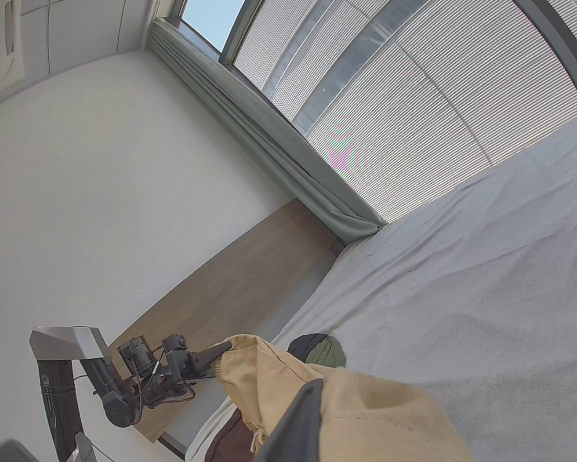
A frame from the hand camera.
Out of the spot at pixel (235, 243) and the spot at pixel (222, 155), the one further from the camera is the spot at pixel (222, 155).
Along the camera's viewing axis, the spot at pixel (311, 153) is 1.30 metres out.
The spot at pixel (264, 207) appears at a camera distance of 1.47 metres.
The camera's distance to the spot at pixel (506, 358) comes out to 0.18 metres.
